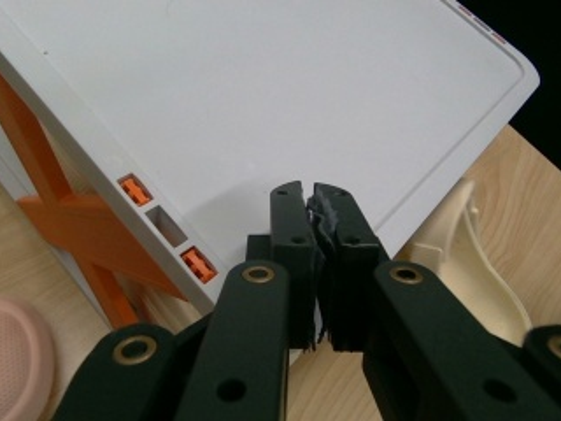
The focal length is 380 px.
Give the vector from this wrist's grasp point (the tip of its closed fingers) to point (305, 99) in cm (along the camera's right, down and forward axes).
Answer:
(0.3, -4.9, 3.3)

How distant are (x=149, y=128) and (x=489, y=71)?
0.186 meters

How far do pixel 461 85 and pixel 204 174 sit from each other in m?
0.145

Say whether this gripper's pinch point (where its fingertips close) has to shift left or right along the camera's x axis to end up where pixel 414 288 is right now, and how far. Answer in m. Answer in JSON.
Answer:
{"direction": "right", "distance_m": 0.017}

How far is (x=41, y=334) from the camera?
0.202m

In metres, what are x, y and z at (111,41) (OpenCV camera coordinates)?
(-0.057, -0.057, 0.125)

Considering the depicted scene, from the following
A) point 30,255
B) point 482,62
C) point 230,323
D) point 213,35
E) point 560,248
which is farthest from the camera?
point 560,248

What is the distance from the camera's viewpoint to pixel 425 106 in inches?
6.70

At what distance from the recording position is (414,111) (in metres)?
0.166

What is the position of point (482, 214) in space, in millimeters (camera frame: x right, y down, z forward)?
(222, 5, 422)

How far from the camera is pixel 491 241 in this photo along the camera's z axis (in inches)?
15.89

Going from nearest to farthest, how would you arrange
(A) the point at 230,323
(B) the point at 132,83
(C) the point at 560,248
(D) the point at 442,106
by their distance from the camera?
(A) the point at 230,323 < (B) the point at 132,83 < (D) the point at 442,106 < (C) the point at 560,248

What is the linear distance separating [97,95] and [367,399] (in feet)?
0.846

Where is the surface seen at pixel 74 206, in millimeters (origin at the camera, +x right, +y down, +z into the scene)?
(-79, -2, 143)

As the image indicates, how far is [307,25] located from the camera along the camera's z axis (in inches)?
6.63

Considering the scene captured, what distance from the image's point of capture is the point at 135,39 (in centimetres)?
12.9

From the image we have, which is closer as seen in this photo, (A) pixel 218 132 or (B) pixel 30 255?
(A) pixel 218 132

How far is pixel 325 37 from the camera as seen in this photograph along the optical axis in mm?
168

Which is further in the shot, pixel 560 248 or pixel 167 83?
pixel 560 248

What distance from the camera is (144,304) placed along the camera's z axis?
24.1 centimetres

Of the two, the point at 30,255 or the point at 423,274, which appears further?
the point at 30,255

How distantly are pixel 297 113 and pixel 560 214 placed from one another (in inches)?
18.70

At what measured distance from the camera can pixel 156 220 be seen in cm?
10.2

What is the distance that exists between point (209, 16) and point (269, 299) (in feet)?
0.412

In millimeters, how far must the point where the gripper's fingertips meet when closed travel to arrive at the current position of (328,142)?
42

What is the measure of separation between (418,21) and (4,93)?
0.197 m

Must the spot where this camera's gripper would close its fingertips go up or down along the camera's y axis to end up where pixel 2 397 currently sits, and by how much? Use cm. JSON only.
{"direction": "down", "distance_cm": 8.6}
